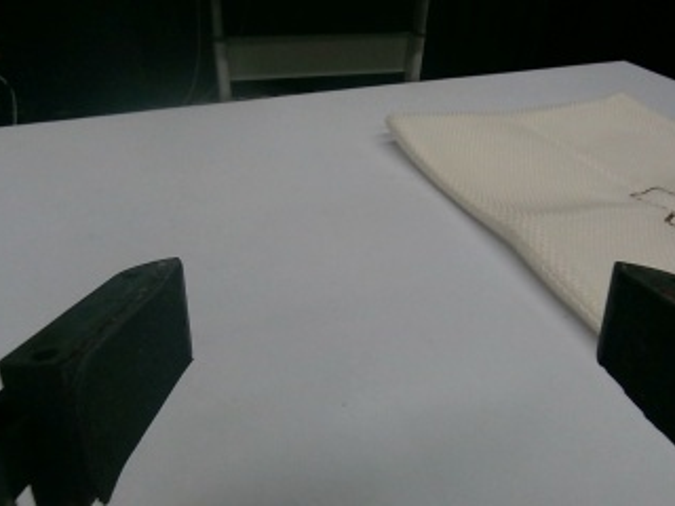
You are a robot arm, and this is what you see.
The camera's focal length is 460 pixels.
Which is farther away in this picture, point (209,473) or the bag at pixel (579,167)? Answer in a sentence.
=> Between point (209,473) and the bag at pixel (579,167), the greater distance from the camera belongs to the bag at pixel (579,167).
Depth reading at point (159,148)? Answer in a sentence.
=> The distance between the camera and point (159,148) comes out to 36.3 centimetres.
Determine whether point (642,154) is positioned farther from the camera than point (591,249).
=> yep
